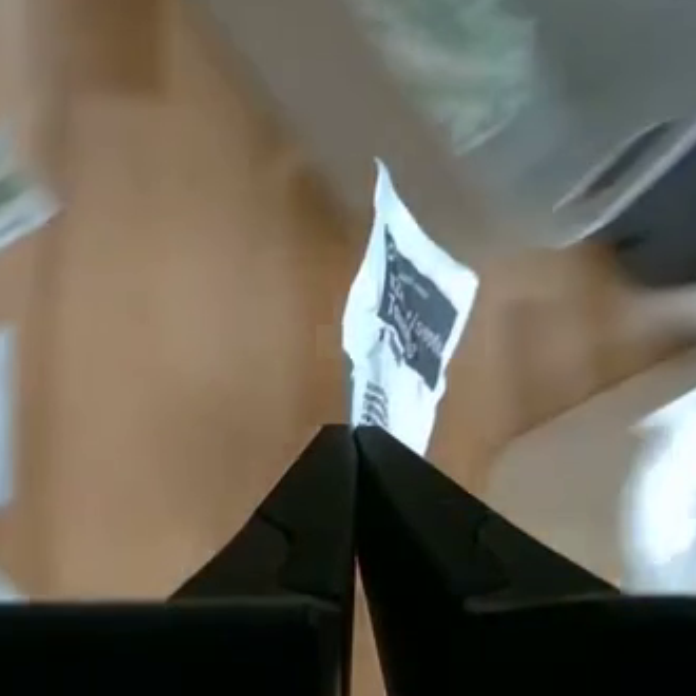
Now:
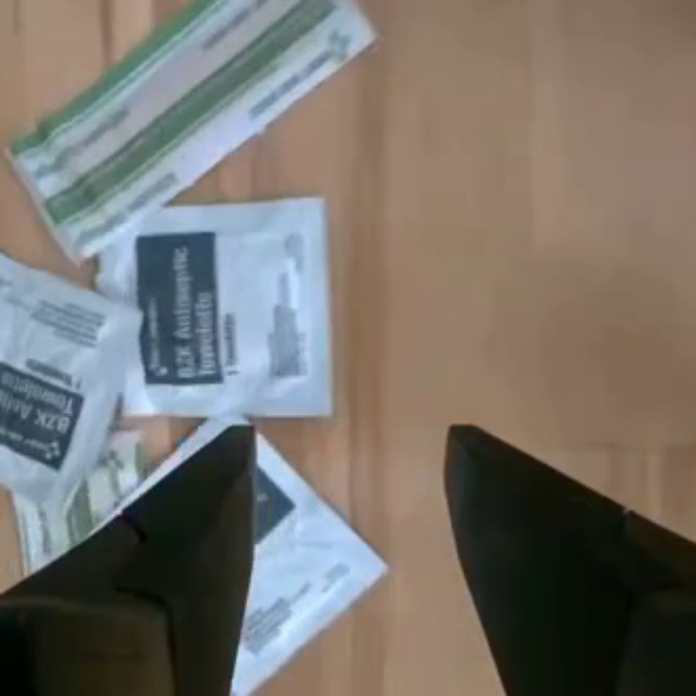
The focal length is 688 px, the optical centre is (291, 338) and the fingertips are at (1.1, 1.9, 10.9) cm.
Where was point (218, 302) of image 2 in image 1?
out of view
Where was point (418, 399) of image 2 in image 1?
[85, 492]
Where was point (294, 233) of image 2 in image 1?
out of view
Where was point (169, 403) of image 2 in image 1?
out of view
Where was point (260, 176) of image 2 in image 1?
out of view
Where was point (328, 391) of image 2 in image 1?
[5, 487]
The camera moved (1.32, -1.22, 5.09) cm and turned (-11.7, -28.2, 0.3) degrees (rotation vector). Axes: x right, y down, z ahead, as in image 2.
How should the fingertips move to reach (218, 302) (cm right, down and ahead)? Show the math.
Match in image 1: out of view, so can't triangulate
Depth ≈ 16.2 cm
Right of the camera = (x - centre x) · depth / focal length = (218 - 291) · 16.2 / 688 = -1.7 cm
Down from the camera = (y - centre y) · depth / focal length = (302 - 338) · 16.2 / 688 = -0.8 cm
From the fingertips = (right, down, depth) - fingertips = (-1.7, -0.8, 16.2) - (1.1, 1.9, 10.9) = (-2.8, -2.7, 5.3) cm
Between the fingers? no
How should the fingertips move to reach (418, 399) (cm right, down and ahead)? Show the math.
Match in image 1: (85, 492)
Lens distortion: small
With the camera's turn undone = (85, 492) rotated by (11.7, 28.2, -0.3) degrees = (434, 345)
Disparity in y = 345 - 399 = -54 px
Pixels from centre = 345 - 338 = 7 px
Depth = (focal length · move down - pixels from centre · move ahead) / disparity = (688 · (-1.22) - 7 · 5.09) / (-54) = (-839.36 - 35.63) / (-54) = -874.99 / (-54) = 16.2 cm
Right of the camera = (x - centre x) · depth / focal length = (418 - 291) · 16.2 / 688 = 3.0 cm
Down from the camera = (y - centre y) · depth / focal length = (399 - 338) · 16.2 / 688 = 1.4 cm
From the fingertips = (right, down, depth) - fingertips = (3.0, 1.4, 16.2) - (1.1, 1.9, 10.9) = (1.9, -0.5, 5.3) cm
Between the fingers? no
